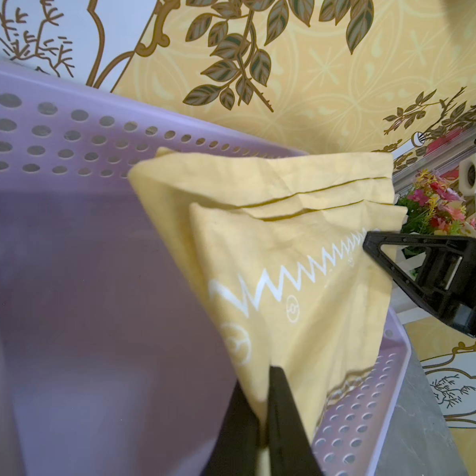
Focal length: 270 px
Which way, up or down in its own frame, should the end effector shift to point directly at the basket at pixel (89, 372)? down
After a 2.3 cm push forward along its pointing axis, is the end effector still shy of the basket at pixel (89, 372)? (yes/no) Yes
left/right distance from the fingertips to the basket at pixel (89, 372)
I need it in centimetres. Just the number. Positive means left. 10
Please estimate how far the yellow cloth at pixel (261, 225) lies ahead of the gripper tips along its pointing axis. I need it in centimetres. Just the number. 7
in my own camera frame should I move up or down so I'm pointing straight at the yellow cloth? up
